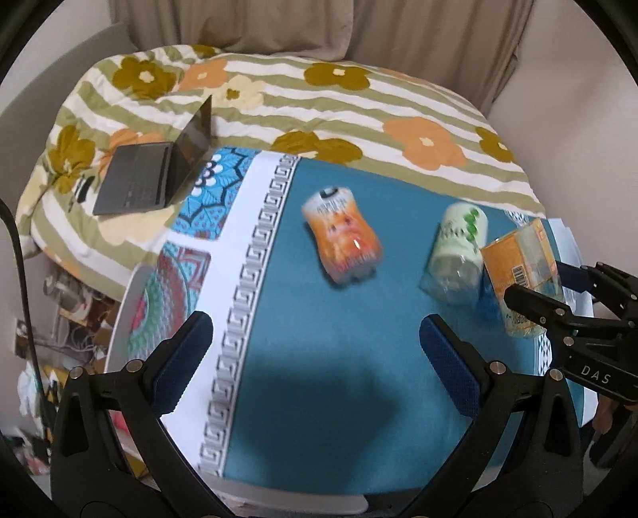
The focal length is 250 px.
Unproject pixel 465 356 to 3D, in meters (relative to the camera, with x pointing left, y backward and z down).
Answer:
(-0.054, -0.071, 0.041)

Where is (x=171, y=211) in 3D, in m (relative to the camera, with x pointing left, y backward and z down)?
(0.336, -0.494, -0.075)

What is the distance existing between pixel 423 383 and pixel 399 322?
73 mm

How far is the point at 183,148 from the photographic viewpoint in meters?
0.554

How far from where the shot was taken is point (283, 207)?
294mm

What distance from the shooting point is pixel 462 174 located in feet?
2.086

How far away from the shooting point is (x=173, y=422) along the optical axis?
16.4cm

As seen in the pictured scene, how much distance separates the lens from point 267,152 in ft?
1.136

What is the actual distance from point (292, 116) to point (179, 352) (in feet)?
2.482

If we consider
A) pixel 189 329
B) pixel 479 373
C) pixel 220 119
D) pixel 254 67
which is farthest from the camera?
pixel 254 67

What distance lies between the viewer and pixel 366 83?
2.617 ft

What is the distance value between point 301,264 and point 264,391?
0.138 metres

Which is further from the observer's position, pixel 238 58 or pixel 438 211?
pixel 238 58

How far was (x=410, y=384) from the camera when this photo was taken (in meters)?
0.210

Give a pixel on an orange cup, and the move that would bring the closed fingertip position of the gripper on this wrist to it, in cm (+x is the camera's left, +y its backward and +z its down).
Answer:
(343,239), offset (-2.3, -8.6, -3.9)

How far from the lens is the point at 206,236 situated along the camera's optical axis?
10.41 inches

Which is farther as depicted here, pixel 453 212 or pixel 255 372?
pixel 453 212

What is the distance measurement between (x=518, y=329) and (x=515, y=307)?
3.1 cm
